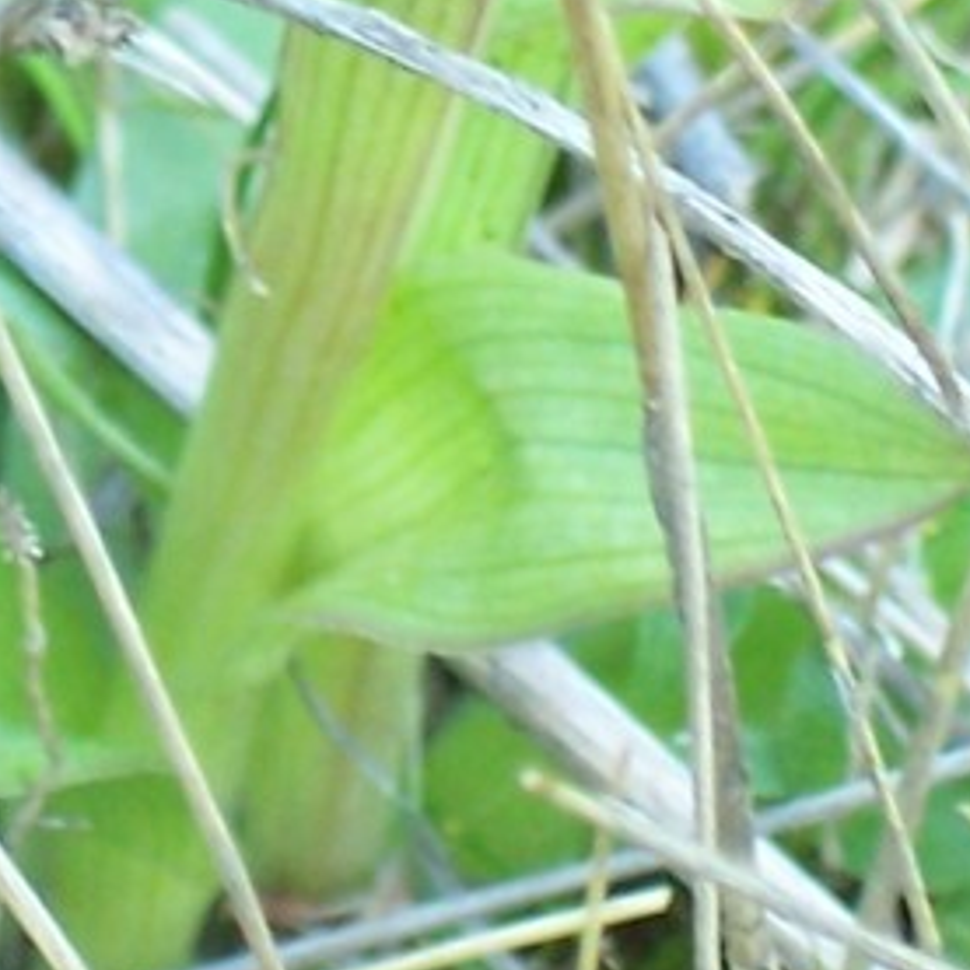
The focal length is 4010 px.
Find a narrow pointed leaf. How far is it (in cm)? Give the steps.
Position in the image: (565, 474)
Opposite edges: (320, 488), (936, 425)
Size in the image = √((936 − 320)² + (488 − 425)²) = 619 px
Physical size ≈ 4.3 cm
Distance from the camera = focal length × physical size ÷ size in the image = 4010 × 4.3 ÷ 619 = 27.9 cm
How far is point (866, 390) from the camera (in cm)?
27.1
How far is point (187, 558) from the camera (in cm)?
29.7
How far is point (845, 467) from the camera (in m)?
0.27
